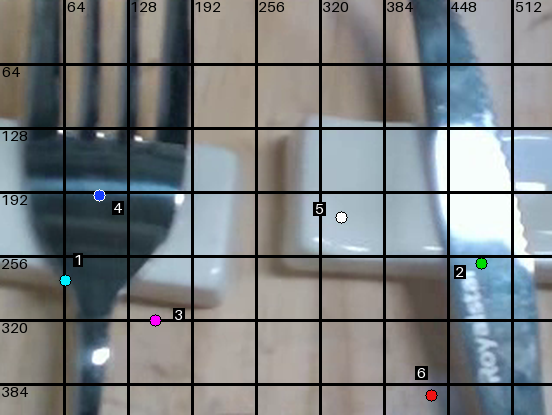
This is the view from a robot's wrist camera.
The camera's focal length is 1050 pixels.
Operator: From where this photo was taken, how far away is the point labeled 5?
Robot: That's 219 millimetres.
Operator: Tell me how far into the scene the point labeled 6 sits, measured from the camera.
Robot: The point labeled 6 sits about 226 millimetres away.
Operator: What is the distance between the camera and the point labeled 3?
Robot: 224 millimetres.
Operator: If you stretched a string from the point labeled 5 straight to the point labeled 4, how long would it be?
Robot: That's roughly 50 millimetres.
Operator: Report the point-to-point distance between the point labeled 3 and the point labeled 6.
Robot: ~62 millimetres
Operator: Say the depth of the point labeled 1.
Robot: That's 206 millimetres.
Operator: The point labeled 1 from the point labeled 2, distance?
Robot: approx 84 millimetres
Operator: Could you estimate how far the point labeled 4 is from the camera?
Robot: 208 millimetres from the camera.
